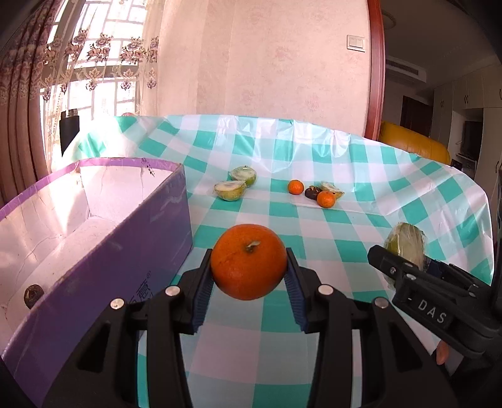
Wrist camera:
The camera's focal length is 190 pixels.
Input: To pick up the orange located at (248,257), how wide is it across (centimetres)?
Output: 4.1cm
Input: Tell me how far into the scene the orange located at (248,257) sits, measured from the camera. I need it in centimetres.
Output: 9.3cm
Input: Which one's nearer, the dark fruit located at (311,193) or the glossy teal-and-white checked plastic cloth located at (250,356)?
Output: the glossy teal-and-white checked plastic cloth
